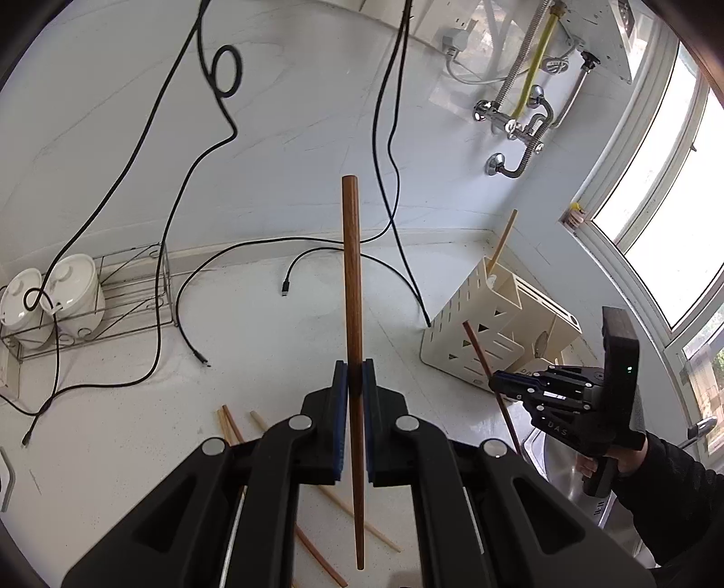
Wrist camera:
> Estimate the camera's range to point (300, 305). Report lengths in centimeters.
That's 40.6 cm.
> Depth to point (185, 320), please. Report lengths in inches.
Depth: 12.8 in.
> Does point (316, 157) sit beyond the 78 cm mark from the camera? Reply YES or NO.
NO
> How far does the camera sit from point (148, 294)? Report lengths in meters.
The depth is 0.319 m.
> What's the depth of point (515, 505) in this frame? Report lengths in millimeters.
Estimated at 45 mm.
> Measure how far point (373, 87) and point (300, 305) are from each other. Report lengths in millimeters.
I'd say 333 mm.
